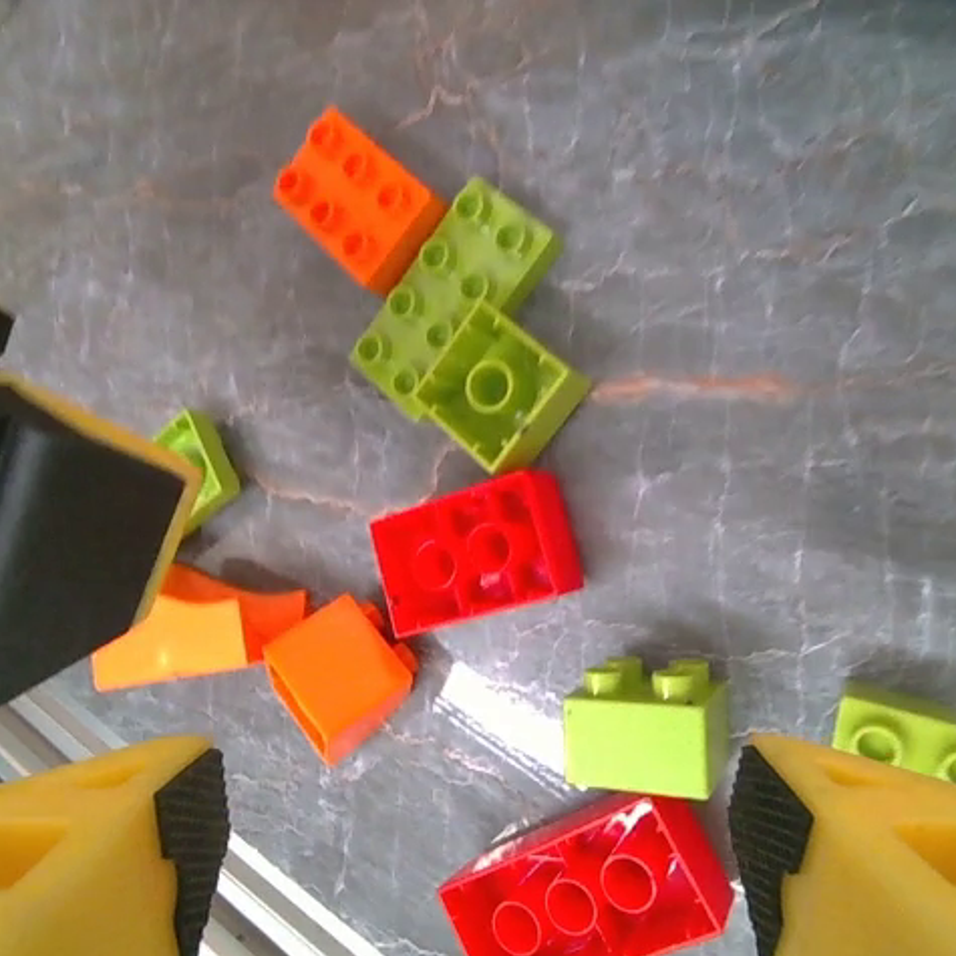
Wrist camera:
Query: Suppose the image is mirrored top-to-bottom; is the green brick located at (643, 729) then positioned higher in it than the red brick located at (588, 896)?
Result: No.
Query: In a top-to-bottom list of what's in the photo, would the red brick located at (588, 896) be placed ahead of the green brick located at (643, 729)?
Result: No.
